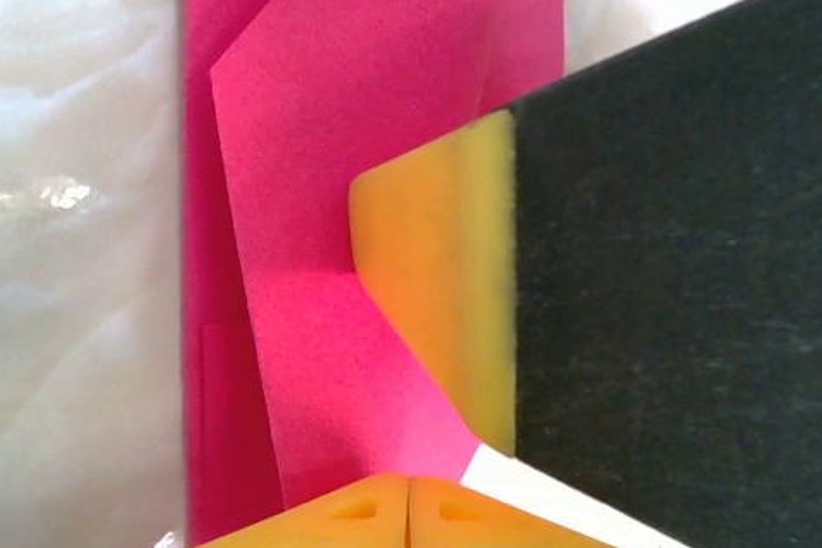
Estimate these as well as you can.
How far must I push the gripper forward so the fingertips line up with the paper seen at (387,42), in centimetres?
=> 5.1 centimetres.
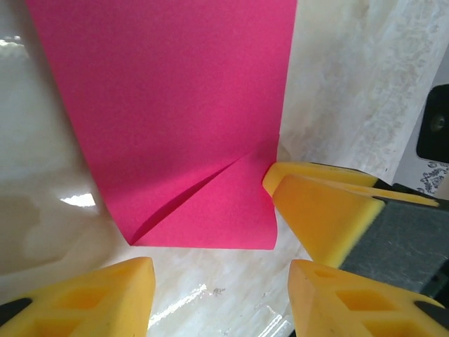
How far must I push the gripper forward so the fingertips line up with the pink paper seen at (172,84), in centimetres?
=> 2.1 centimetres.
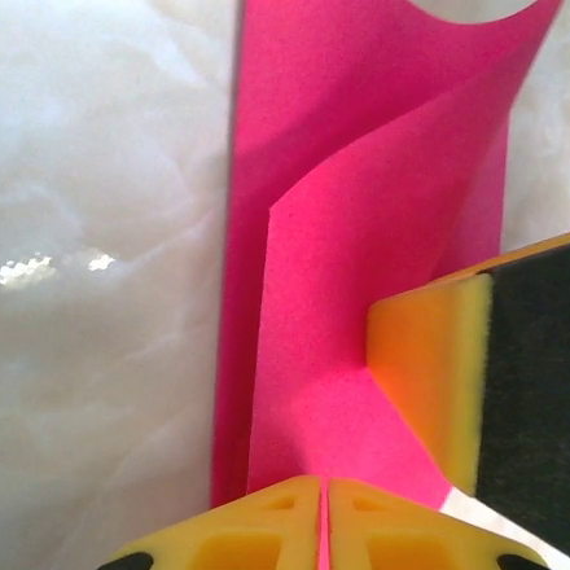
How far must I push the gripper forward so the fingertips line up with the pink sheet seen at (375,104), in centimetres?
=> 5.5 centimetres.
